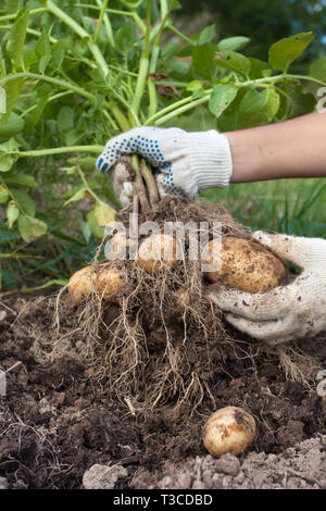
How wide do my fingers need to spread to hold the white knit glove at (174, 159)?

9.0 centimetres wide.

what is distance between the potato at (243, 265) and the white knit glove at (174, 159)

Somewhere around 20.5 centimetres.

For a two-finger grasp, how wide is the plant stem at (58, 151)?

Maybe 0.9 centimetres.

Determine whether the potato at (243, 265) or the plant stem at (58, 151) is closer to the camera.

The closer one is the potato.

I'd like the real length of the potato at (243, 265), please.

Around 10.2 centimetres, longest side.

